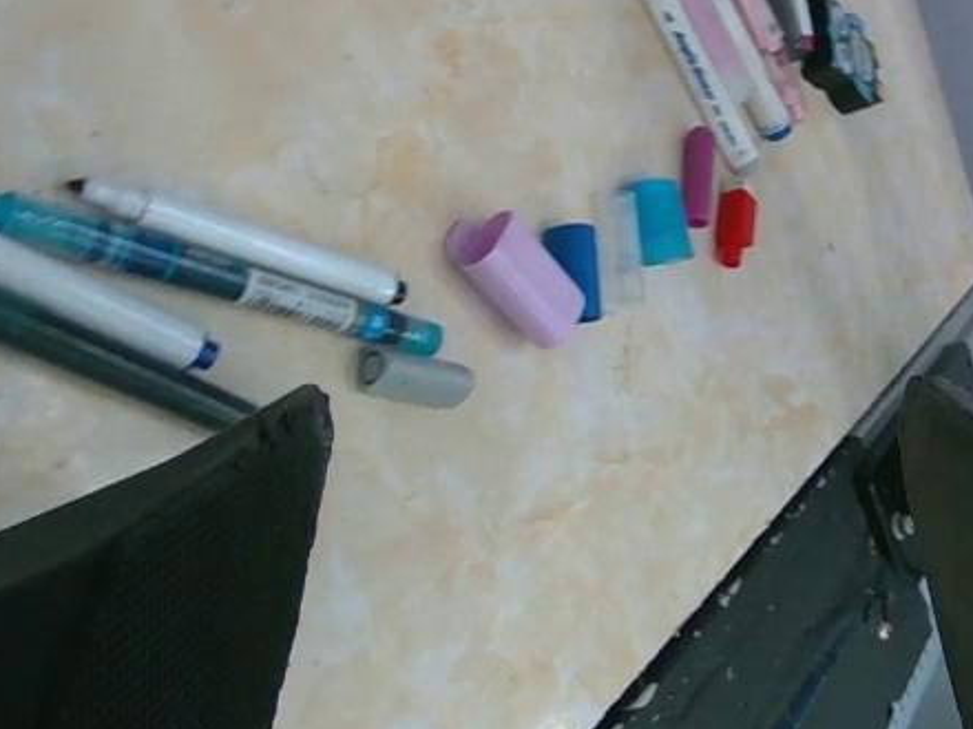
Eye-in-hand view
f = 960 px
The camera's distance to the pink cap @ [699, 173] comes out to 15.3 in.
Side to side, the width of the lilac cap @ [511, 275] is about 0.9 in.
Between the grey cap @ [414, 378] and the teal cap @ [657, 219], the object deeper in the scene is the teal cap.
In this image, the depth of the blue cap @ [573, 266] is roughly 12.1 in.
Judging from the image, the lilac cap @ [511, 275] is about 1.8 in long.
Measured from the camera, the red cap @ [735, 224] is 15.8 in away.
